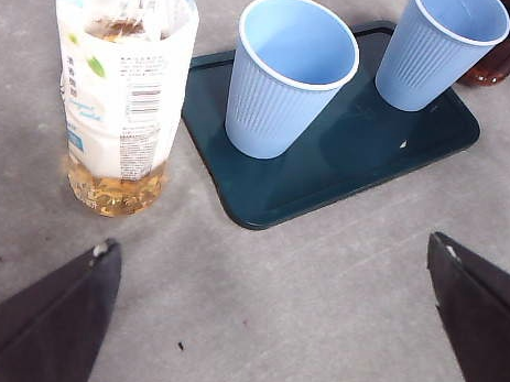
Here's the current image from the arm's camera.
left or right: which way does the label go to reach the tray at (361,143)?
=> right
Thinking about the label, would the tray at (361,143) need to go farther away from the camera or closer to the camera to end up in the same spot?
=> closer
